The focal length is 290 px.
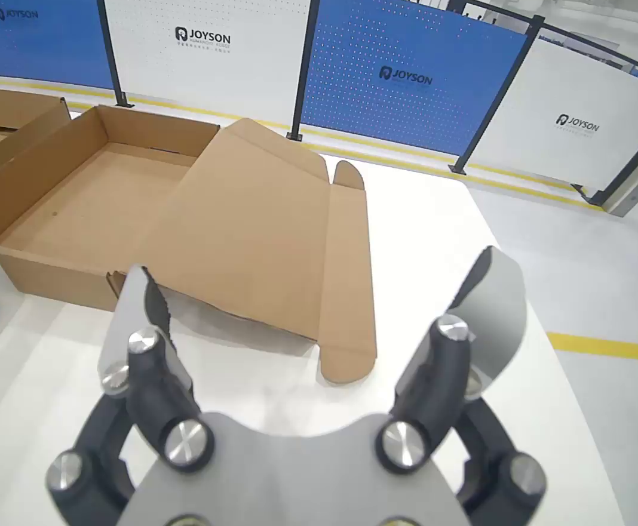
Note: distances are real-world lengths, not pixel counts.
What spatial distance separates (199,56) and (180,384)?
2631mm

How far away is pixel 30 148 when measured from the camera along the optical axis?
1.061ft

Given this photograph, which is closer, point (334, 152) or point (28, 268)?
point (28, 268)

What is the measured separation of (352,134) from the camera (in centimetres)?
243.2

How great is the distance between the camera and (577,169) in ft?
8.349

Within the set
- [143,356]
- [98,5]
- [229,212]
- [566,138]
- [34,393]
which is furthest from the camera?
[566,138]

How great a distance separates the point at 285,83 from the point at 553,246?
2.310 metres

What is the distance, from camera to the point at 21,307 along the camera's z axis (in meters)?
0.259

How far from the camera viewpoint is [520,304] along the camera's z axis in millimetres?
85

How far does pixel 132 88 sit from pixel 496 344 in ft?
9.826

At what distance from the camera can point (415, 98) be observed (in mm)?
2189

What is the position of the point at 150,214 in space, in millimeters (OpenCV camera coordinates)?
(-232, -68, 376)

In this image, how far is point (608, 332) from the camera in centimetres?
160.6

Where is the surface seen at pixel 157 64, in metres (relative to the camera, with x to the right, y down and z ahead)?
(-1.254, -1.553, 2.019)

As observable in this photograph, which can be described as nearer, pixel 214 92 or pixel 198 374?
pixel 198 374

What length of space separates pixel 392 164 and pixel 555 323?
1539 mm

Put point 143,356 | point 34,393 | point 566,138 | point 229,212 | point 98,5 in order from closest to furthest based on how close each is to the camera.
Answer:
point 143,356 → point 34,393 → point 229,212 → point 98,5 → point 566,138

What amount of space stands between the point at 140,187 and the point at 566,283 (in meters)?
2.312

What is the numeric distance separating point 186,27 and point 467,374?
2647mm

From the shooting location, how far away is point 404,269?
0.410m

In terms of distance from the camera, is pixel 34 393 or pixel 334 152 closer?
pixel 34 393

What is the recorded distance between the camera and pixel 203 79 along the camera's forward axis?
6.908 ft

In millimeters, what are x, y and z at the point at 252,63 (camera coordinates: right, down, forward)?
(-490, -1502, 2025)
